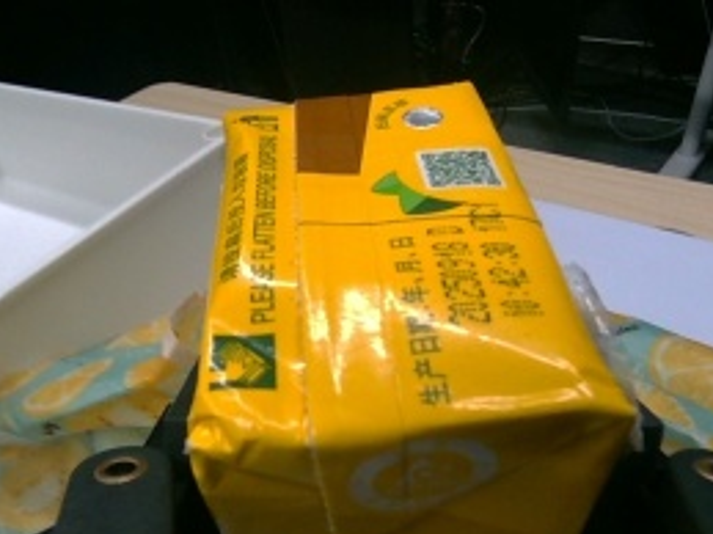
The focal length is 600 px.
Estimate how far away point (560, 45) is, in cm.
151.6
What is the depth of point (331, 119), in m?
0.098
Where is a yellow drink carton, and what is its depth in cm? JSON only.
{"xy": [400, 400], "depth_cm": 6.1}
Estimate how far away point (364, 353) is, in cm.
6.5
